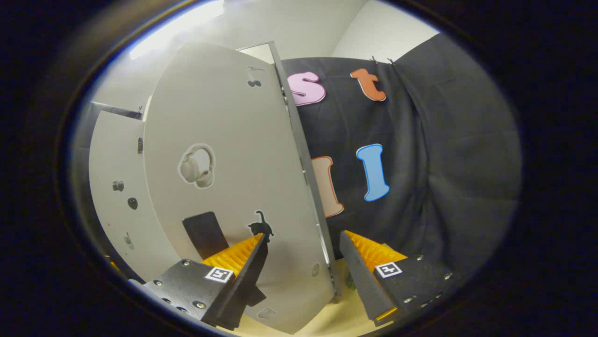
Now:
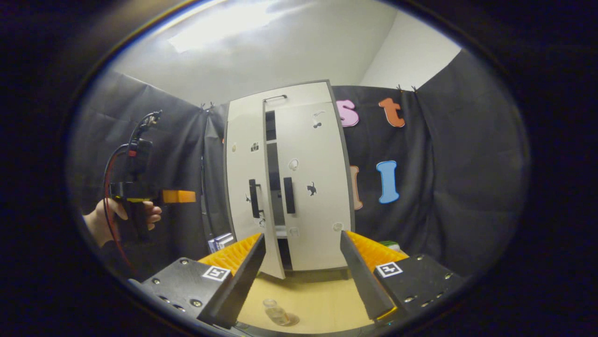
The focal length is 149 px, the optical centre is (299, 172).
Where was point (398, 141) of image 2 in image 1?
[381, 118]
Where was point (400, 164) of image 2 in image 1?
[386, 147]
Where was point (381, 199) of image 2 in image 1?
[367, 196]
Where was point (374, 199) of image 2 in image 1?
[358, 198]
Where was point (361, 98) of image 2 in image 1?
[327, 69]
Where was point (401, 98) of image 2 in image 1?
[377, 70]
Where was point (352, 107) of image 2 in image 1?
[315, 80]
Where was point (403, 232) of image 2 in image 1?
[399, 232]
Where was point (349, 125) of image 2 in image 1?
[312, 101]
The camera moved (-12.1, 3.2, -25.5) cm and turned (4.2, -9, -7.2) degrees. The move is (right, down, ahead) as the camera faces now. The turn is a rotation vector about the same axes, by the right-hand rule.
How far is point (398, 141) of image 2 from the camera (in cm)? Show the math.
Same point in image 1: (381, 118)
Lens distortion: too large to triangulate
Estimated depth: about 88.2 cm
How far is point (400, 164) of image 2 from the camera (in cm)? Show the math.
Same point in image 1: (386, 147)
Lens distortion: too large to triangulate
Estimated depth: about 87.4 cm
